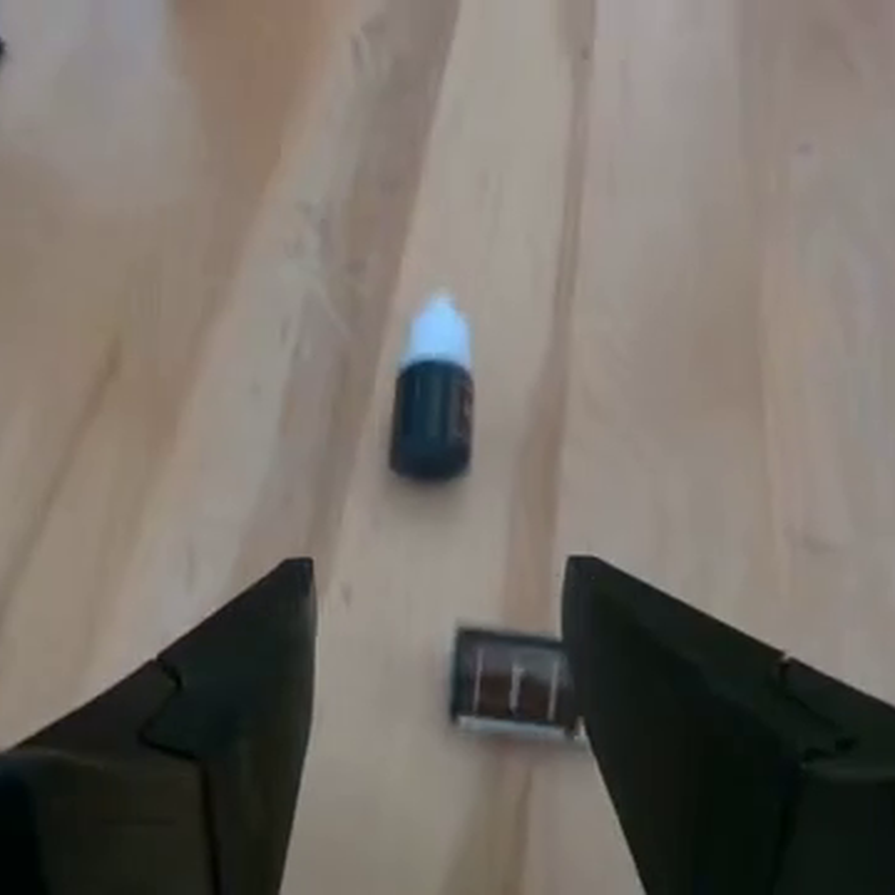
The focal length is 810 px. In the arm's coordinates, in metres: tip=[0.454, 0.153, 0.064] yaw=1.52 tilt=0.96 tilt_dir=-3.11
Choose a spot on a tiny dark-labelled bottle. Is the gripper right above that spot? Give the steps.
Tiny dark-labelled bottle: pixel (431, 438)
Spot straight below the gripper: (451, 720)
Error right in the image ≈ -0.001 m
Error up in the image ≈ 0.057 m
Image right, in the arm's axes = (cos(yaw), sin(yaw)) = (cos(1.52), sin(1.52)) = (0.051, 0.999)
Image up, in the arm's axes = (-sin(yaw), cos(yaw)) = (-0.999, 0.051)
Move = error right * image right + error up * image up = -0.001 * (0.051, 0.999) + 0.057 * (-0.999, 0.051) = (-0.057, 0.002) m
Goal = tip + move = (0.454, 0.153) + (-0.057, 0.002) = (0.397, 0.155) m
Length of the move = sqrt((-0.057)^2 + 0.002^2) = 0.057 m
Lined up (within 0.02 m)? 0.057 >= 0.02, so no
